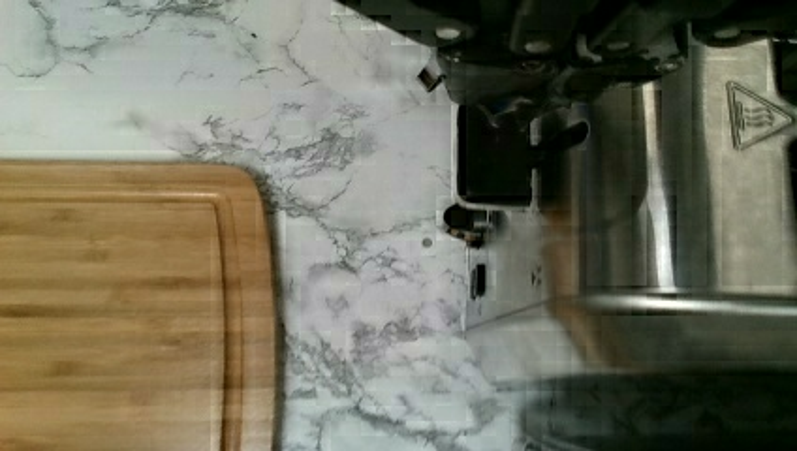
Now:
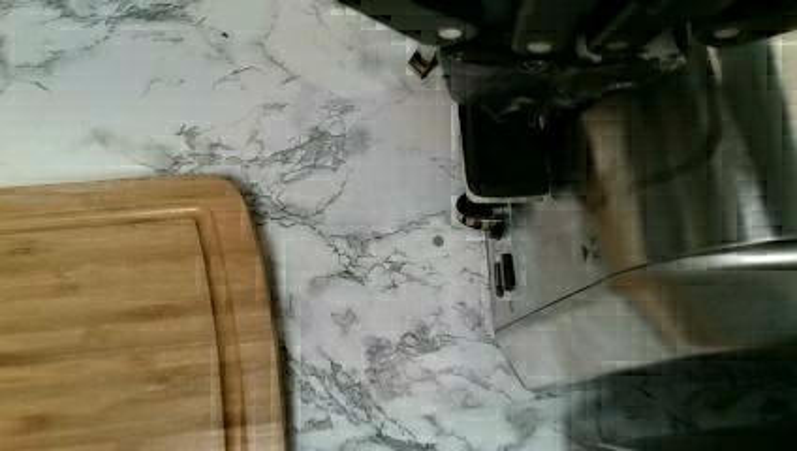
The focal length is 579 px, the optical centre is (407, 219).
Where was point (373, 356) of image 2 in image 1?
[358, 339]
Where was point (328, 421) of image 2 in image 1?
[313, 392]
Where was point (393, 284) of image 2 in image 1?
[383, 277]
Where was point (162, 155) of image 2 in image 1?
[189, 141]
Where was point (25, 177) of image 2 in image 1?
[66, 150]
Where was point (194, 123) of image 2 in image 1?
[220, 114]
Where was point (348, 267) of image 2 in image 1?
[345, 258]
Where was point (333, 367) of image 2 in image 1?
[323, 345]
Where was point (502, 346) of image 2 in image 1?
[471, 343]
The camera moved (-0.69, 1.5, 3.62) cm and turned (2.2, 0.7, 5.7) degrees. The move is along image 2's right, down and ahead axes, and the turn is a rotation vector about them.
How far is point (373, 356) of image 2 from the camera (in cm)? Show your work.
Same point in image 1: (358, 339)
Lens distortion: small
Corrected for the turn = (358, 339) rotated by (-2.2, -0.7, -5.7) degrees = (364, 367)
Parallax in y = 367 - 356 = 11 px
Pixels from centre = 367 - 219 = 148 px
Depth = (focal length * move down - pixels from centre * move ahead) / parallax = (579 * 1.5 - 148 * 3.62) / 11 = (868.5 - 535.76) / 11 = 332.74 / 11 = 30.2 cm
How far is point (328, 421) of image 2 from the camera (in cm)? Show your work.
Same point in image 1: (313, 392)
Lens distortion: small
Corrected for the turn = (313, 392) rotated by (-2.2, -0.7, -5.7) degrees = (324, 426)
Parallax in y = 426 - 421 = 5 px, too small to triangulate
Depth ~ 28.2 cm
